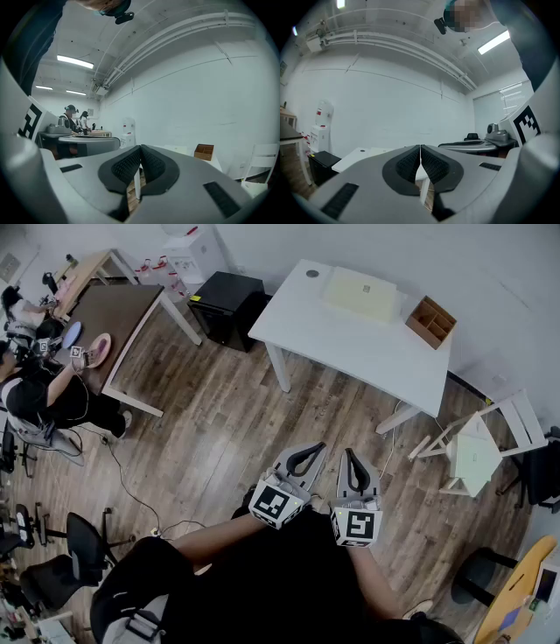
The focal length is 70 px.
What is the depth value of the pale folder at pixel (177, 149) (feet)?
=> 2.3 ft
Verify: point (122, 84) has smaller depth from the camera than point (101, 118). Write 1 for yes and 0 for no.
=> 1
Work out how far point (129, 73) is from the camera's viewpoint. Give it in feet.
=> 7.6 ft
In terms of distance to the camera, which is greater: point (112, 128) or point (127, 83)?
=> point (112, 128)
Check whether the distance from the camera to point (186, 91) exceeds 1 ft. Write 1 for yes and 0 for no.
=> 1
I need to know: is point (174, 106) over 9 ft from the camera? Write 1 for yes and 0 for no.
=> 0
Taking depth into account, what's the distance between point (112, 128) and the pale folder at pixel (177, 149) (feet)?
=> 9.2 ft
